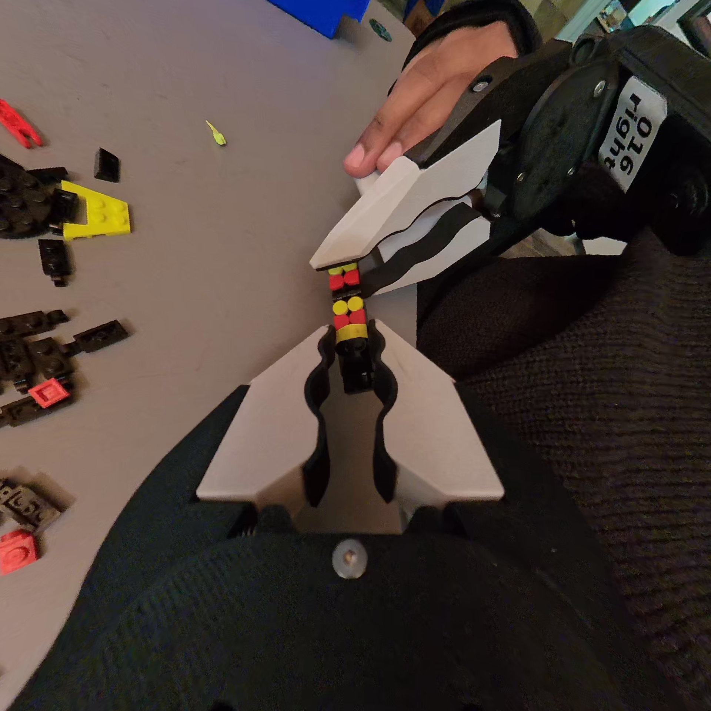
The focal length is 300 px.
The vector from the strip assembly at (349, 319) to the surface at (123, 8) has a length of 25.8 cm.
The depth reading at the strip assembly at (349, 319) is 15.0 cm.
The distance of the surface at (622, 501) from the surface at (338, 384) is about 14.1 cm.
